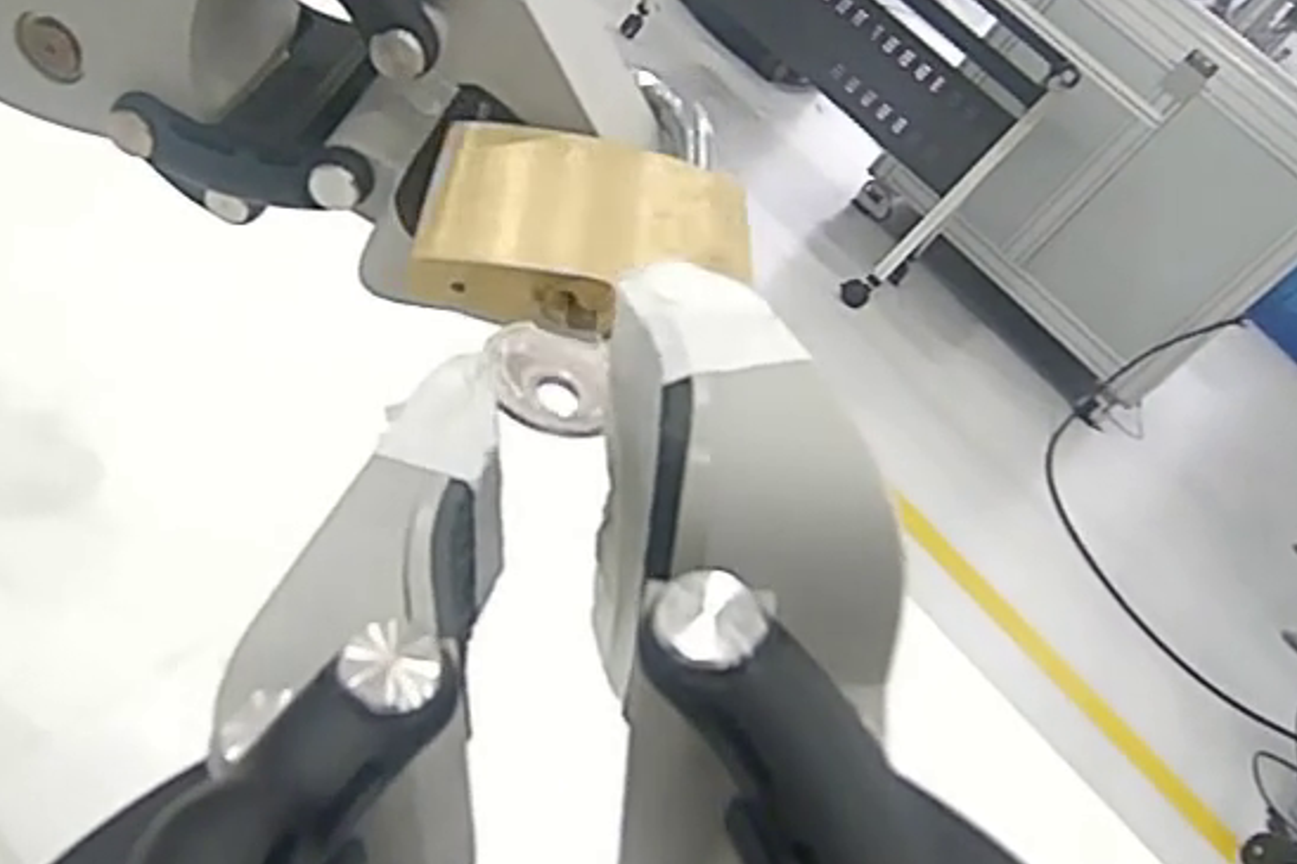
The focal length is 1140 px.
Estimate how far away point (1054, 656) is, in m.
2.054
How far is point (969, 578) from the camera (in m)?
2.106
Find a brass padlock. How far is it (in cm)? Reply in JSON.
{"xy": [531, 228], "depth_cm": 15.2}
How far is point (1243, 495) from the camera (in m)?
3.353
